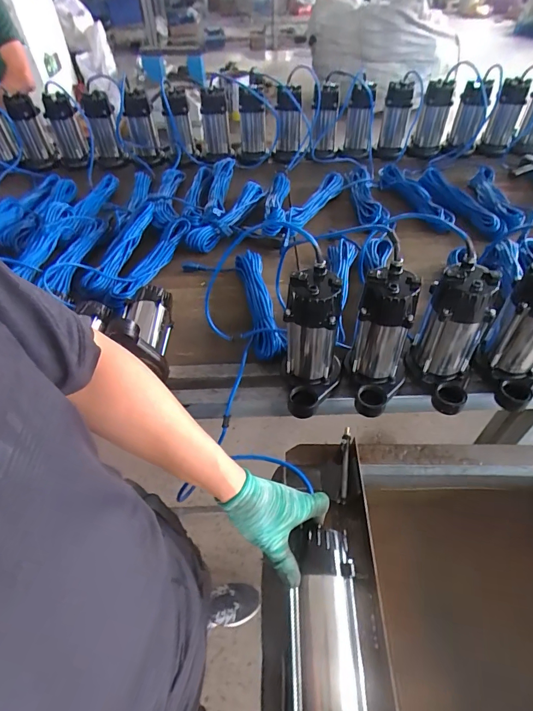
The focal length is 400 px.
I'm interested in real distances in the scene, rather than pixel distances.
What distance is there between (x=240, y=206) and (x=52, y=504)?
1124 mm

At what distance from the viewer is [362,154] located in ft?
5.023

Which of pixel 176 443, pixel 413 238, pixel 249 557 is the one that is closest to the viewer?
pixel 176 443

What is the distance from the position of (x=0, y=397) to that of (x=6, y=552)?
0.270 feet

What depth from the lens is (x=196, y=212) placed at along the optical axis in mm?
1221

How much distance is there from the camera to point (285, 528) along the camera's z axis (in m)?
0.490

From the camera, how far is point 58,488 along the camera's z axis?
25.3 cm

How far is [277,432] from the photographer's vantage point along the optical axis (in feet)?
5.551

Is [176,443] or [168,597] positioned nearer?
[168,597]

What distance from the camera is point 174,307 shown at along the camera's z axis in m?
1.014

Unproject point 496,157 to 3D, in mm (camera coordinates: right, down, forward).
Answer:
(861, -742, 1486)

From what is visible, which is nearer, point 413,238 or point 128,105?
point 413,238

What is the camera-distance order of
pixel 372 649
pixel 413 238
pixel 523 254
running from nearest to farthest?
pixel 372 649 → pixel 523 254 → pixel 413 238

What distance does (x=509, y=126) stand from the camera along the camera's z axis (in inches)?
57.07

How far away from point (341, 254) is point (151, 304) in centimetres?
51.4

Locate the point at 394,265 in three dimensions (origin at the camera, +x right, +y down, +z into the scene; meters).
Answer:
(0.213, -0.151, 0.660)

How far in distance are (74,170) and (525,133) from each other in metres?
1.740

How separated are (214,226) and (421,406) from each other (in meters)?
0.760

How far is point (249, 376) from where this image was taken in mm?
830

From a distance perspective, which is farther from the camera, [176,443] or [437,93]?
[437,93]

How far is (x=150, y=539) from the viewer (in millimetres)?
381

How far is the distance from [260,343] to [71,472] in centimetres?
60.5

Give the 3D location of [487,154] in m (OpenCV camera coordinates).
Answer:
(0.860, -0.783, 1.542)
